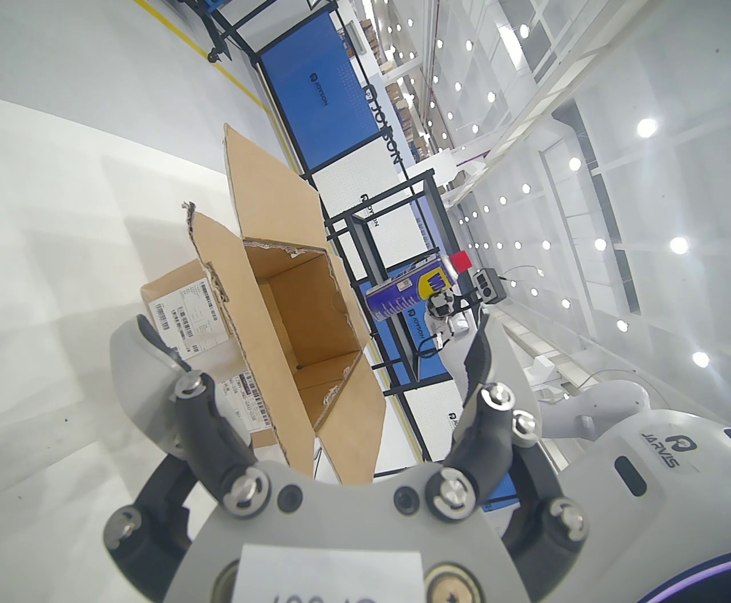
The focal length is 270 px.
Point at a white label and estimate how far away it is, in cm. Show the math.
Position in the image: (186, 317)
Edges: (176, 291), (203, 350)
Size in the image = sqrt((203 - 176)^2 + (350 - 291)^2) = 65 px
Physical size: about 7.7 cm
Depth = focal length * physical size / size in the image = 270 * 7.7 / 65 = 32.0 cm
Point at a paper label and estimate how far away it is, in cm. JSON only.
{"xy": [242, 394], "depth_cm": 27.6}
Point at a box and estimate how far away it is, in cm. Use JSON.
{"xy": [288, 306], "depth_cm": 62.0}
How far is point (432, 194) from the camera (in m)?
0.992
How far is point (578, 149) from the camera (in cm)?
398.5
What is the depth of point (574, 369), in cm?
490.8
